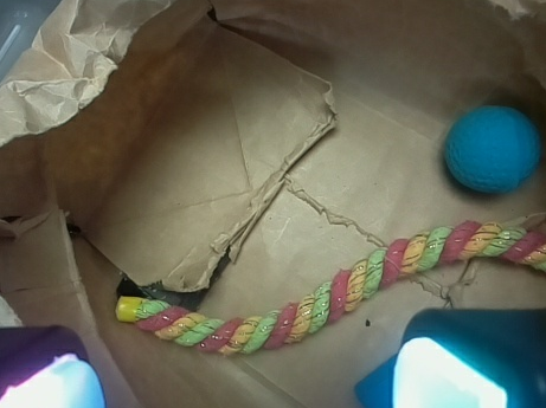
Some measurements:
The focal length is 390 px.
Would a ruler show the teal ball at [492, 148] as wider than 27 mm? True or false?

true

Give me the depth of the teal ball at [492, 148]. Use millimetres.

163 mm or so.

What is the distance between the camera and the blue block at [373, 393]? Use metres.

Close to 0.175 m.

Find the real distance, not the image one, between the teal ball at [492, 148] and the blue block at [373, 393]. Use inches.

Around 4.8 in.

